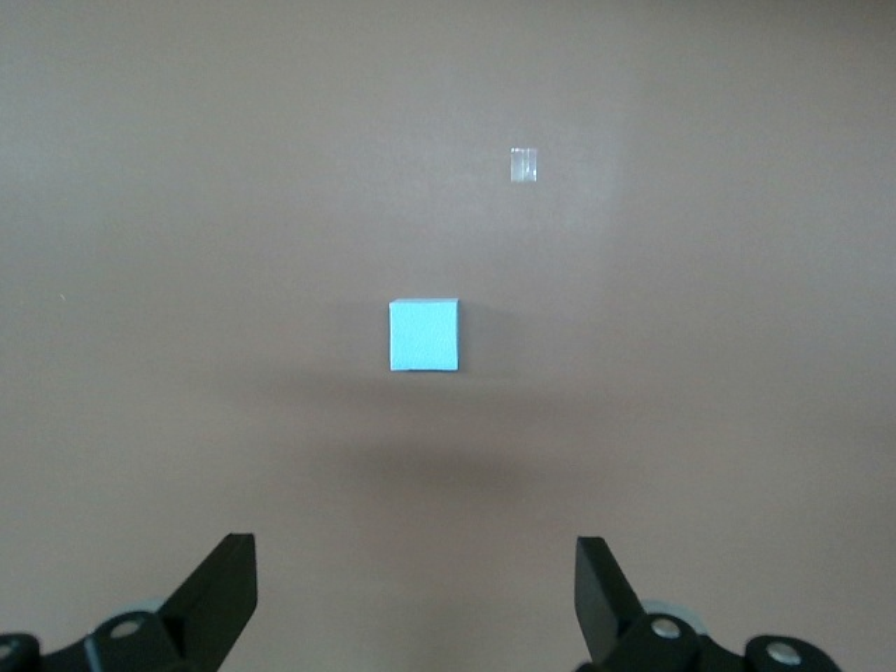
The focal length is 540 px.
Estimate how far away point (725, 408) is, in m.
0.533
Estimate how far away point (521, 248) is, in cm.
51.3
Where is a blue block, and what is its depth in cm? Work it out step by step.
Position in the image: (424, 343)
Opposite edges: (424, 298), (424, 370)
Apparent span = 370 - 298 = 72 px
Real span ≈ 6.3 cm
Depth = focal length * real span / apparent span = 540 * 6.3 / 72 = 47.2 cm
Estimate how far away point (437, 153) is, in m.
0.500
